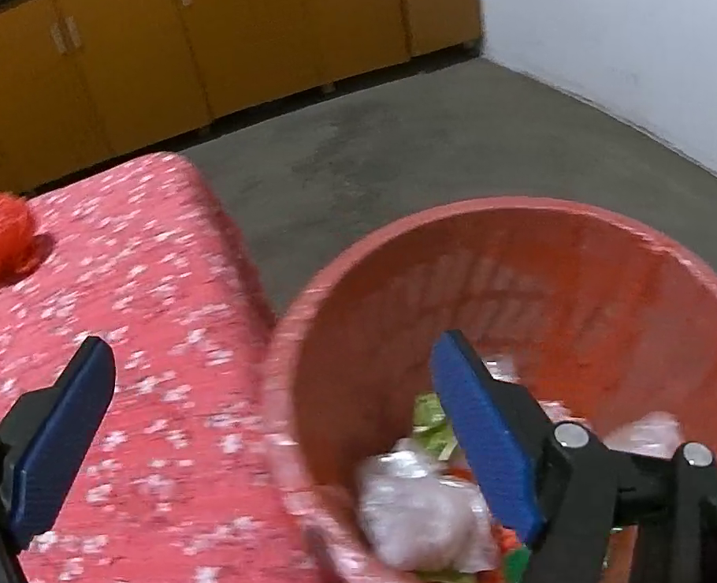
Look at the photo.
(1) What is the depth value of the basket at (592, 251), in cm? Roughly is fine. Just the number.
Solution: 32
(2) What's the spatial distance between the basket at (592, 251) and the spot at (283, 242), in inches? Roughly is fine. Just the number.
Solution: 36
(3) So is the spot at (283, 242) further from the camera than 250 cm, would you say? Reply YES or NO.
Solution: NO
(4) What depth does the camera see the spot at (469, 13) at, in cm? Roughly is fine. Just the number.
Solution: 170
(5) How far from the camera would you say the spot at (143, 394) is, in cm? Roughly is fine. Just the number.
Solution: 24
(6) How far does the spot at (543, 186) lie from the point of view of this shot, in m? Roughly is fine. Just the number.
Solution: 1.18
